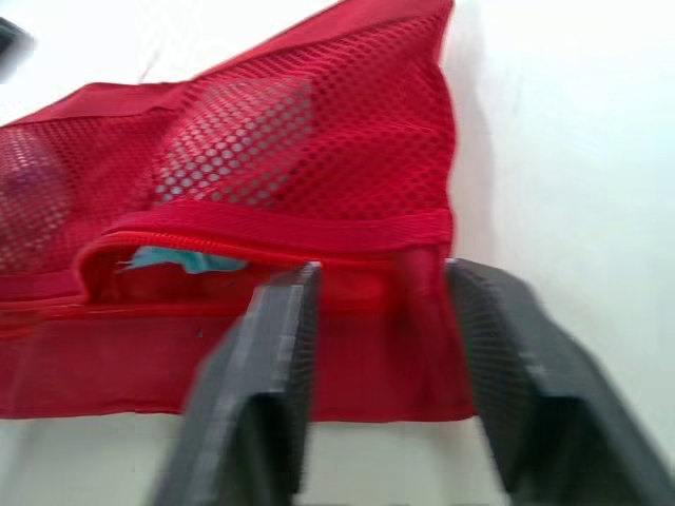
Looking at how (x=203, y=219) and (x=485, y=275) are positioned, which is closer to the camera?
(x=485, y=275)

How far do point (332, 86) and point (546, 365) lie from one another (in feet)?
0.350

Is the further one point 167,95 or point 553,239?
point 167,95

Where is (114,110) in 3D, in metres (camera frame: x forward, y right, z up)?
(0.181, -0.099, 0.063)

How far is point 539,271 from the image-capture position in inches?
4.54

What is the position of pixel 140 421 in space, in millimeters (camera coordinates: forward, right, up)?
(118, -57, -49)

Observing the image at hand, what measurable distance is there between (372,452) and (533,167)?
100mm

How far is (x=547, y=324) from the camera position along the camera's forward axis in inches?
2.62

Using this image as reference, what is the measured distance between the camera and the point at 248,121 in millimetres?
131

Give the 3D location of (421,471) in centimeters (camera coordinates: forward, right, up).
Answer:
(8.9, 1.8, -4.8)

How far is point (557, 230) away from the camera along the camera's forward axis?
119 millimetres

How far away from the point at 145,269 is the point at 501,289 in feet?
0.369

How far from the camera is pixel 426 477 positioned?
3.47 inches

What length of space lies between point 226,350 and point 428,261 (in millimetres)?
61

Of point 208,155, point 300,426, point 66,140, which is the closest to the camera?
point 300,426

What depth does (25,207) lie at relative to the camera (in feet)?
0.543

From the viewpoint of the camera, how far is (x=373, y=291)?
117 millimetres

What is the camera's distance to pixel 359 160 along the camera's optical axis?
0.124m

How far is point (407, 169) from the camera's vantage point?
0.122 metres

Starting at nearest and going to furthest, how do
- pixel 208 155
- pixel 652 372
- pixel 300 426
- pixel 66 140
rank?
pixel 300 426
pixel 652 372
pixel 208 155
pixel 66 140

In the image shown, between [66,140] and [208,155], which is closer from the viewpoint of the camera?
[208,155]

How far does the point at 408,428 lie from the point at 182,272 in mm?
85
